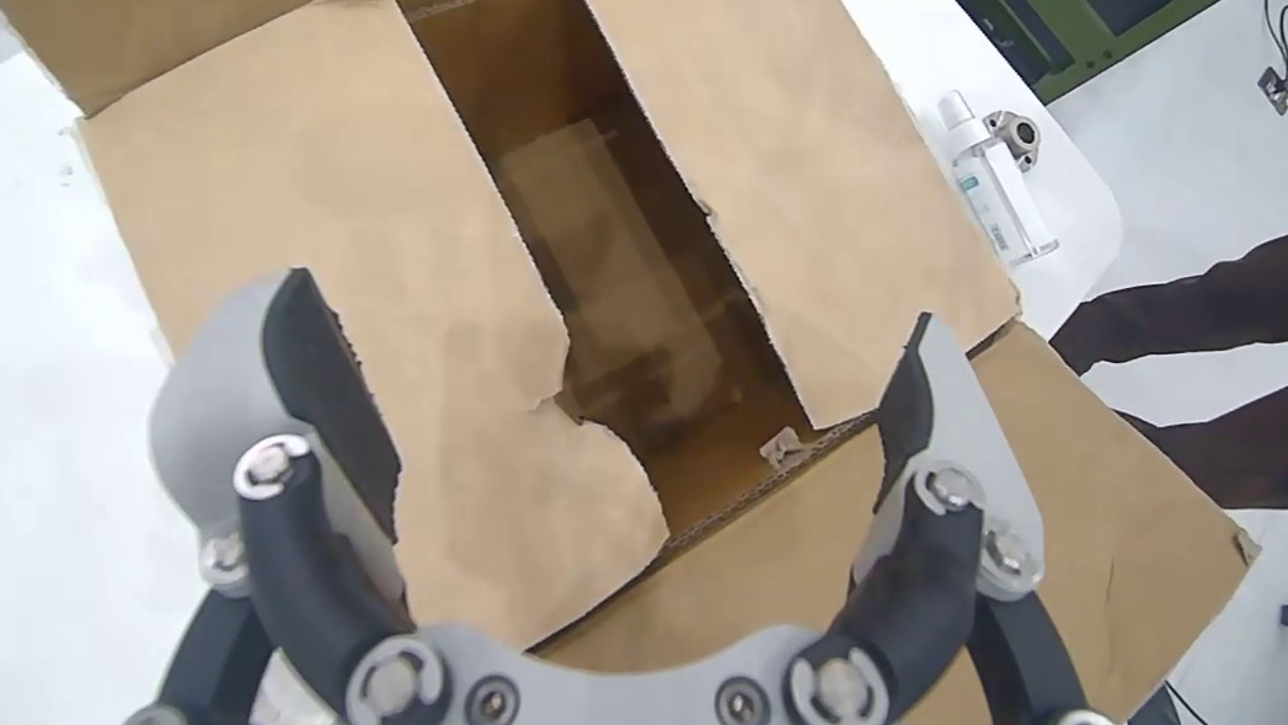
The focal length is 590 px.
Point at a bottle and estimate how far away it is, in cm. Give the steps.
Location: (985, 175)
Endpoints: (941, 98), (1036, 258)
Apparent size = √((1036 − 941)² + (258 − 98)²) = 186 px
Physical size ≈ 14.1 cm
Depth = focal length × physical size ÷ apparent size = 590 × 14.1 ÷ 186 = 44.7 cm
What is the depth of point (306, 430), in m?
0.086
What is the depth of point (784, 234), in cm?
23.6
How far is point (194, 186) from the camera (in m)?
0.200
